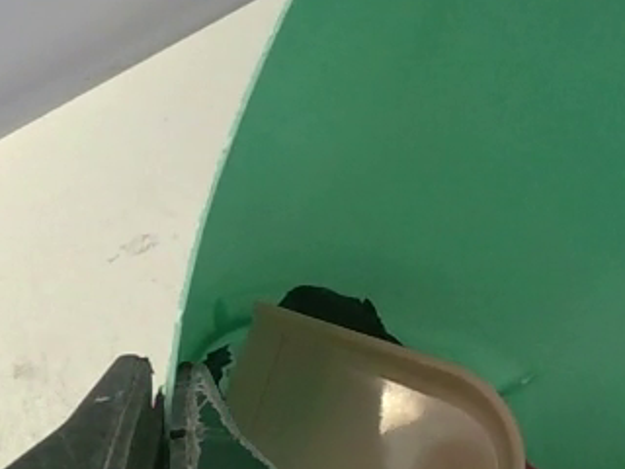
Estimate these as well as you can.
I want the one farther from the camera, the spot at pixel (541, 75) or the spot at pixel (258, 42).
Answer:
The spot at pixel (258, 42)
